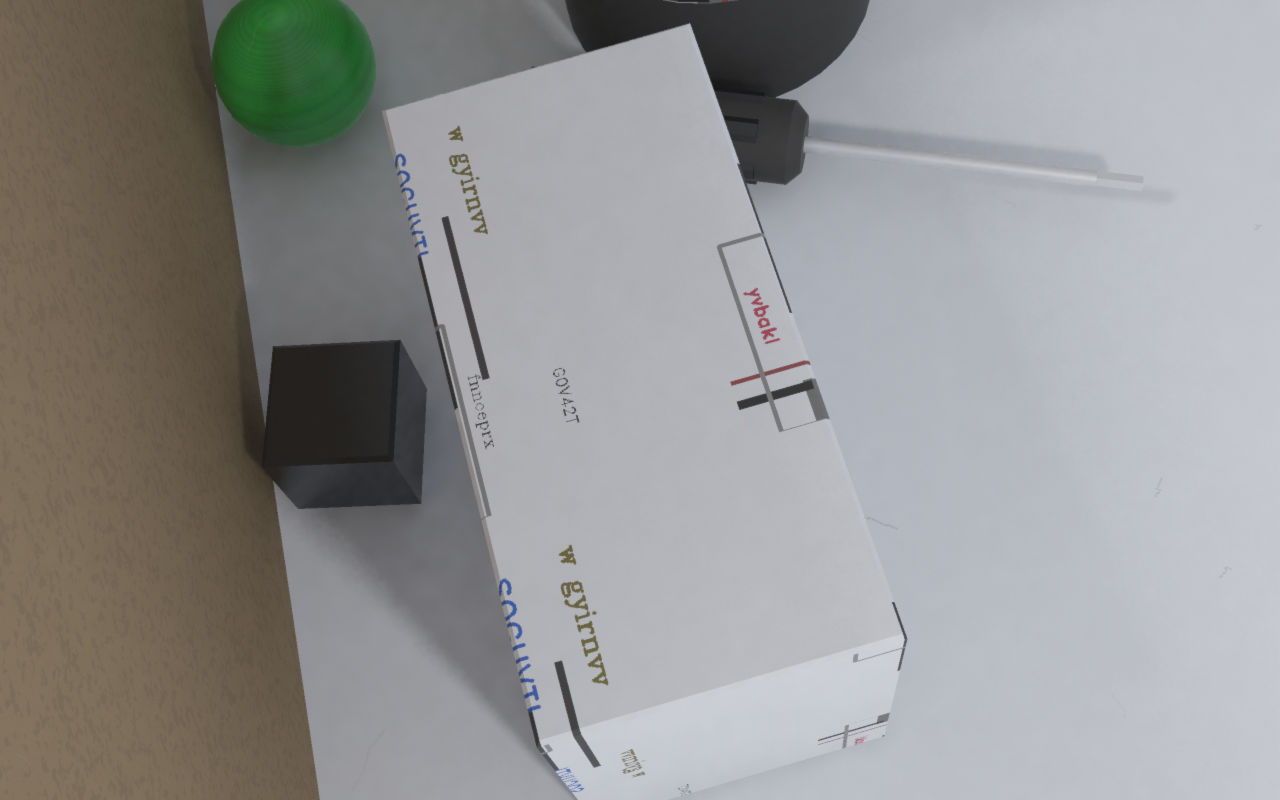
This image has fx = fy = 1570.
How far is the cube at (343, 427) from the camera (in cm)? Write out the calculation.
Actual size ≈ 3.6 cm
Opposite edges: (340, 343), (347, 506)
Size in the image = sqrt((347 - 340)^2 + (506 - 343)^2) = 163 px
Distance = focal length * actual size / size in the image = 1570 * 3.6 / 163 = 34.7 cm
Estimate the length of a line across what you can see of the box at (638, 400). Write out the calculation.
Actual size ≈ 14.0 cm
Opposite edges: (544, 65), (745, 776)
Size in the image = sqrt((745 - 544)^2 + (776 - 65)^2) = 739 px
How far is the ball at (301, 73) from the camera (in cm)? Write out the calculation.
Actual size ≈ 3.6 cm
Opposite edges: (213, 73), (375, 73)
Size in the image = 375 - 213 = 162 px
Distance = focal length * actual size / size in the image = 1570 * 3.6 / 162 = 34.9 cm
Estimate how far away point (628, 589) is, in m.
0.248
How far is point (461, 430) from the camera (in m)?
0.262
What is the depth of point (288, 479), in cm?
32.4
